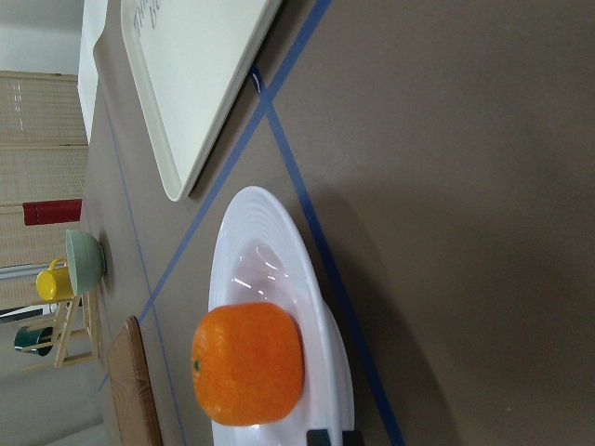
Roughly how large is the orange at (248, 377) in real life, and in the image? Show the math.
Physical span ≈ 5.7 cm
Edges: (240, 303), (253, 424)
Span in the image = √((253 − 240)² + (424 − 303)²) = 122 px
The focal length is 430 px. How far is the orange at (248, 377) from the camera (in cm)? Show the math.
Distance = focal length × physical span ÷ span in the image = 430 × 5.7 ÷ 122 = 20.1 cm
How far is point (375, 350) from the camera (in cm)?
21.2
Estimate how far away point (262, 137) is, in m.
0.283
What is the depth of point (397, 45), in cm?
18.1
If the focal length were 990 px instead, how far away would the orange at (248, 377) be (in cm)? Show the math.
Distance = focal length × physical span ÷ span in the image = 990 × 5.7 ÷ 122 = 46.3 cm
